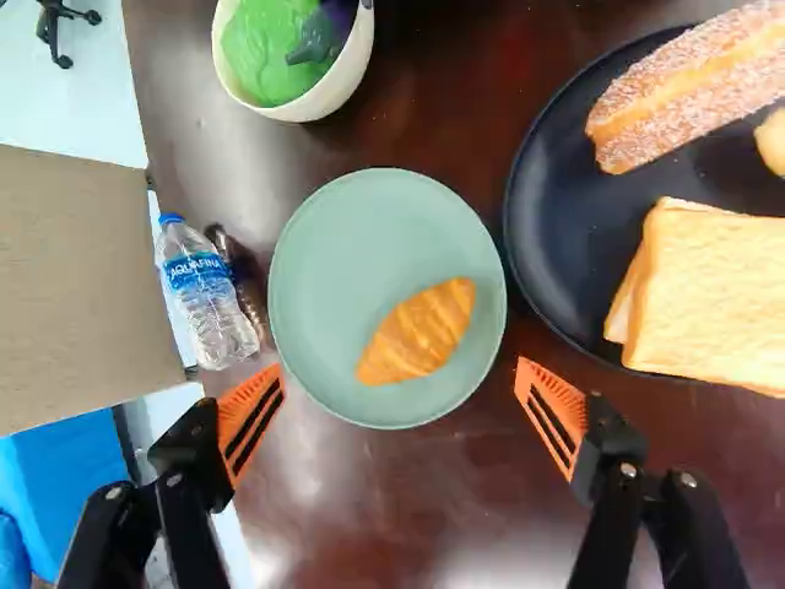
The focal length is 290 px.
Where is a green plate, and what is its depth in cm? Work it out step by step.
Location: (380, 233)
Opposite edges: (387, 168), (387, 428)
Apparent size = 428 - 168 = 260 px
Real size ≈ 25.5 cm
Depth = focal length * real size / apparent size = 290 * 25.5 / 260 = 28.4 cm
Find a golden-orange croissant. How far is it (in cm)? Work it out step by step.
Location: (415, 340)
Opposite edges: (386, 383), (457, 277)
Apparent size = sqrt((457 - 386)^2 + (383 - 277)^2) = 128 px
Real size ≈ 11.8 cm
Depth = focal length * real size / apparent size = 290 * 11.8 / 128 = 26.7 cm
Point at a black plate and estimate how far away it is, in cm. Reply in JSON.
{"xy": [573, 217], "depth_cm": 23.8}
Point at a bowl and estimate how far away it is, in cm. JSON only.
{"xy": [328, 95], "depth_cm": 26.2}
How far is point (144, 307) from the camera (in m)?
0.585
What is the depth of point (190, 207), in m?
0.392
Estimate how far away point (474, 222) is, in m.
0.255
